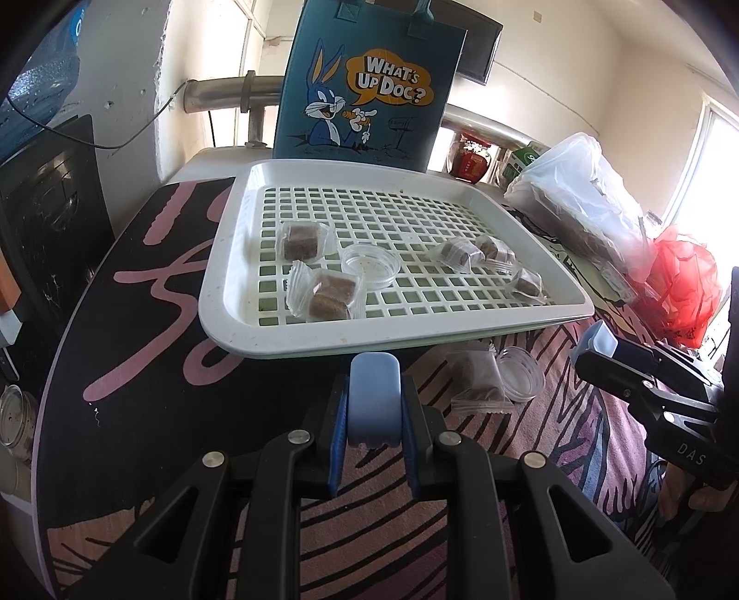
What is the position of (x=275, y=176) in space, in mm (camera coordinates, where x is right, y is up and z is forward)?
(-107, 149, 278)

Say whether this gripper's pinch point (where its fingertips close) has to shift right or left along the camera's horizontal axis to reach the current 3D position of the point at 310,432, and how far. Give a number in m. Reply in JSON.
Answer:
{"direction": "left", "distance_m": 0.019}

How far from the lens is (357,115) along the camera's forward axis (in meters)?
0.362

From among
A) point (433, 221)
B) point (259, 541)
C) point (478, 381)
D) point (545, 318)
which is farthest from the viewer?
point (433, 221)

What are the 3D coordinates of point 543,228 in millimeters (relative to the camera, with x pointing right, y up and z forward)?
(306, 145, 423)

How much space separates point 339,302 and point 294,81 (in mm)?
357

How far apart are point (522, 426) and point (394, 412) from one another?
0.106 meters

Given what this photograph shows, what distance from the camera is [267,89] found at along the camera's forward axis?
1.136 ft

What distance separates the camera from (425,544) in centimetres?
9.5

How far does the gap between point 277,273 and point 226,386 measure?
3.29 inches

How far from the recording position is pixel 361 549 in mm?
90

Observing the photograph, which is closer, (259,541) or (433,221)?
(259,541)

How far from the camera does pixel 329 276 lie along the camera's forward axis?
161 mm

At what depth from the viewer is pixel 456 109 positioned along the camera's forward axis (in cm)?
46.8

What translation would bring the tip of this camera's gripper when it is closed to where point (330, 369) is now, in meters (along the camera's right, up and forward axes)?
(-0.023, 0.001, 0.024)

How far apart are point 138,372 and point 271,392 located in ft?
0.269

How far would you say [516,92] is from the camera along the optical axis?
1.284 meters

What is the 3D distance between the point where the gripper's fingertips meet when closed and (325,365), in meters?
0.035

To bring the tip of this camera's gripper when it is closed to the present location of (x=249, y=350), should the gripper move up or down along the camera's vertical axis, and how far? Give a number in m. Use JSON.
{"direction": "up", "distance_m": 0.018}

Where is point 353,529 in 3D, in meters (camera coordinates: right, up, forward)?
(-0.008, -0.096, 0.097)

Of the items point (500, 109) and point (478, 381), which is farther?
point (500, 109)

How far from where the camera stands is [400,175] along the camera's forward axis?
32.4cm

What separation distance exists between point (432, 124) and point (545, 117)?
1.936 meters

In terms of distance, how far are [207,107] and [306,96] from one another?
0.637 ft

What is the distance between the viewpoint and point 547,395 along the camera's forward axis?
0.563ft

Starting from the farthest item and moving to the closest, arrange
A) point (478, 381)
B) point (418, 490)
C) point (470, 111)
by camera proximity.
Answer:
point (470, 111) → point (478, 381) → point (418, 490)

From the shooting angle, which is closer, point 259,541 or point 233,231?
point 259,541
